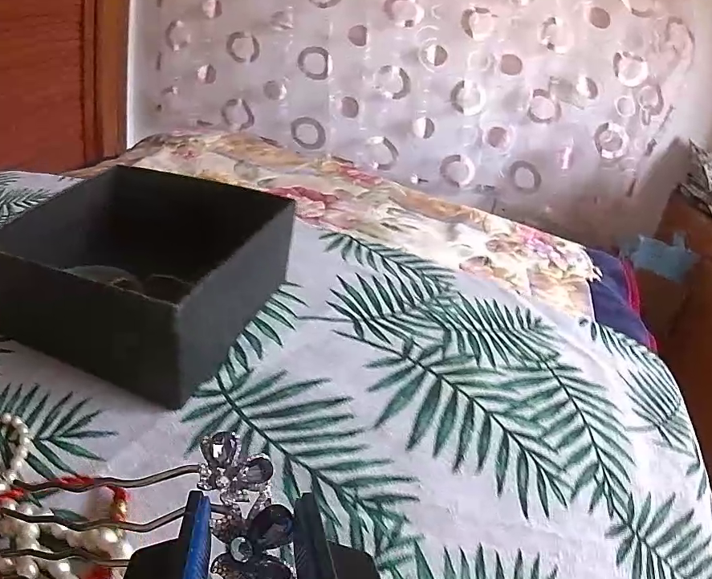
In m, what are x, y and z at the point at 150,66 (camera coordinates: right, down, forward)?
(-0.904, -1.118, 2.065)

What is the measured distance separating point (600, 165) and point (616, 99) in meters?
0.300

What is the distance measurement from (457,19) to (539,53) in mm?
345

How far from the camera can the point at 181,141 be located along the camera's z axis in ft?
4.429

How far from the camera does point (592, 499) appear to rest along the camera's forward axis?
21.1cm

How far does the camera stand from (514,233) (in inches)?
53.27

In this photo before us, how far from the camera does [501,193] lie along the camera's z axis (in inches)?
81.66

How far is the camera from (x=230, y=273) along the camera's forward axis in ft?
0.701

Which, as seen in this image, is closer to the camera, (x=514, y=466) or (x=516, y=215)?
(x=514, y=466)

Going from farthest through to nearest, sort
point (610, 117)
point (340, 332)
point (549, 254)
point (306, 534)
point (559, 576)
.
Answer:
point (610, 117) > point (549, 254) > point (340, 332) > point (559, 576) > point (306, 534)

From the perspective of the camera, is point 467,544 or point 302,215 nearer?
point 467,544

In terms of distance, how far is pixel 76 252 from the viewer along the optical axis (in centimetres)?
27.3

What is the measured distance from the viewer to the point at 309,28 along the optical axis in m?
1.901

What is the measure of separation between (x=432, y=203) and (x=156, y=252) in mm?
1172

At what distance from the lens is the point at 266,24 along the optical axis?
192.0cm

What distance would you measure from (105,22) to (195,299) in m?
1.390

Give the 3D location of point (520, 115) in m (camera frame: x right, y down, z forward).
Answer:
(0.703, -0.738, 1.902)

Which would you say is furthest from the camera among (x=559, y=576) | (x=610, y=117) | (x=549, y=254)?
(x=610, y=117)

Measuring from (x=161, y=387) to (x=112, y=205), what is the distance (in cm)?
16.0

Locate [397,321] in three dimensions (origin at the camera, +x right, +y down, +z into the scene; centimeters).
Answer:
(2.6, 1.9, 30.2)

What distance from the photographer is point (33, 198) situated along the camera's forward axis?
373 mm

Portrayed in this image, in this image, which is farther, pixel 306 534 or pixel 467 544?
pixel 467 544

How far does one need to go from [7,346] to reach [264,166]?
48.24 inches
